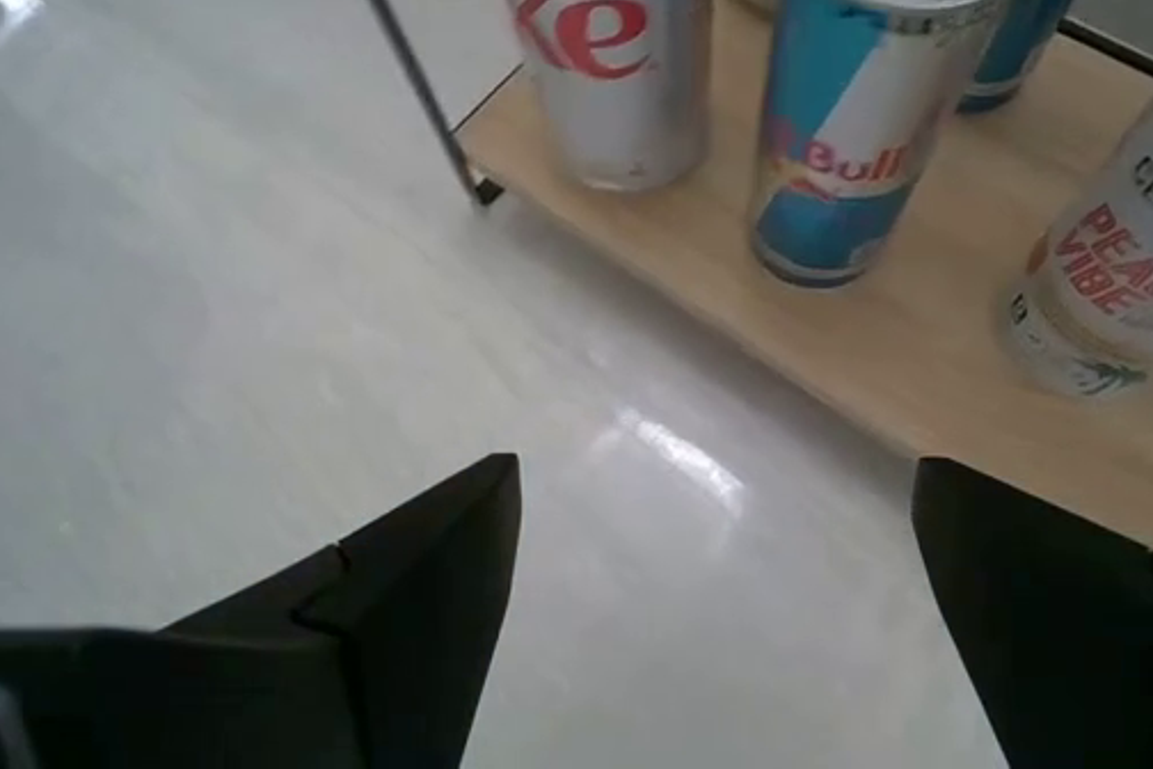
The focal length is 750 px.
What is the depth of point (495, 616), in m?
0.095
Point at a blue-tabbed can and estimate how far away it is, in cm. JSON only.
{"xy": [1039, 17], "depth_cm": 25.6}
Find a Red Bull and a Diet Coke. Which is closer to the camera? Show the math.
Red Bull: pixel (891, 5), depth ~ 15.4 cm
Diet Coke: pixel (607, 1), depth ~ 20.4 cm
Comparison: 15.4 < 20.4
Answer: Red Bull
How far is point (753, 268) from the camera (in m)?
0.283
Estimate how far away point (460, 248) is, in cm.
34.8
